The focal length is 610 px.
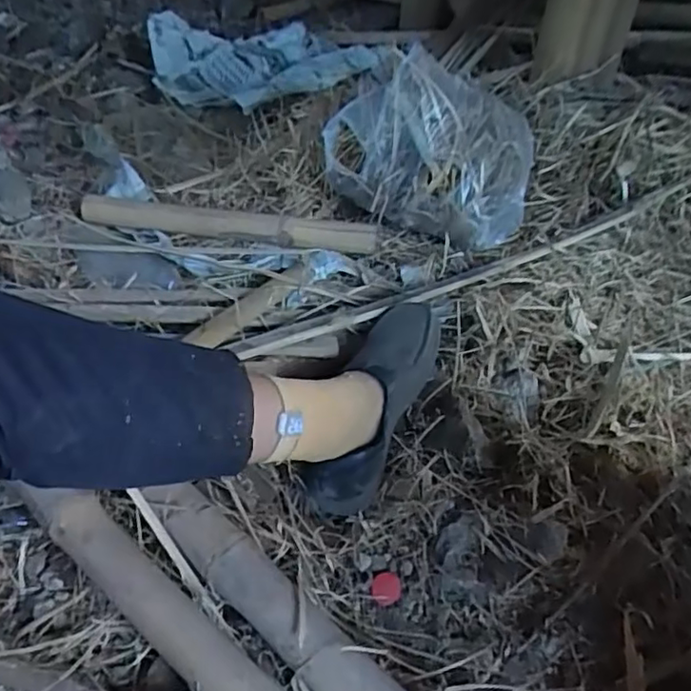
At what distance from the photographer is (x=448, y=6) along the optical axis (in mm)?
1402

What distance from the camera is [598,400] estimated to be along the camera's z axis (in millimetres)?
765

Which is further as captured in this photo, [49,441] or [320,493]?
[320,493]

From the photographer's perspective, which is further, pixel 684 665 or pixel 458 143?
pixel 458 143

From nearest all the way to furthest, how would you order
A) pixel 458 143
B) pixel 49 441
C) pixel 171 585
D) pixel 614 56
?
pixel 49 441 → pixel 171 585 → pixel 458 143 → pixel 614 56

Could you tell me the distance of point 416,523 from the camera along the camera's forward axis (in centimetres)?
64.7

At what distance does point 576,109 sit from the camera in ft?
3.370

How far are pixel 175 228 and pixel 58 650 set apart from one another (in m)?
0.583

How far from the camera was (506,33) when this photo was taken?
53.28 inches

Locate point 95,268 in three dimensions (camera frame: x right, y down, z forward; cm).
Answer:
(-34.4, -10.5, 84.3)

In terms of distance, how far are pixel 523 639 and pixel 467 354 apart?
0.337 metres

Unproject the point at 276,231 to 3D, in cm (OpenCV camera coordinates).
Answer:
(-10.2, -16.7, 90.2)

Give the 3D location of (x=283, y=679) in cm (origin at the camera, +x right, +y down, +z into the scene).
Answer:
(-5.3, 28.5, 52.5)

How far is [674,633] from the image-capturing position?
1.879ft

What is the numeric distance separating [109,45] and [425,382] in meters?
1.083

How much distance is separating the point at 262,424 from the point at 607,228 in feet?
2.063

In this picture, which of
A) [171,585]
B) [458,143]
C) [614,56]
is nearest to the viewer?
[171,585]

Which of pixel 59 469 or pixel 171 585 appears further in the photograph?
pixel 171 585

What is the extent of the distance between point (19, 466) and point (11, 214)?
2.058ft

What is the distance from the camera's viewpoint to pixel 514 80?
1.204 metres

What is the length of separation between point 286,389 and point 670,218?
69.3 cm

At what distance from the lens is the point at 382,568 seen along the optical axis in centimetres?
63.3

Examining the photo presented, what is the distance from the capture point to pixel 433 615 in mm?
603
